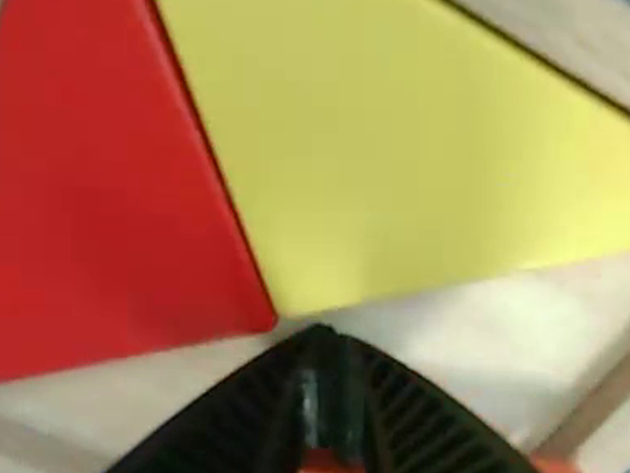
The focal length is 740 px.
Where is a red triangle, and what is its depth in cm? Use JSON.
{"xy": [84, 241], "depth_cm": 10.2}
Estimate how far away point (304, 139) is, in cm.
9.4
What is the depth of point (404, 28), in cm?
8.7
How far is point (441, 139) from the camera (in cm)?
9.3
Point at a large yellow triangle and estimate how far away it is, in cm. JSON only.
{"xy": [403, 154], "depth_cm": 9.4}
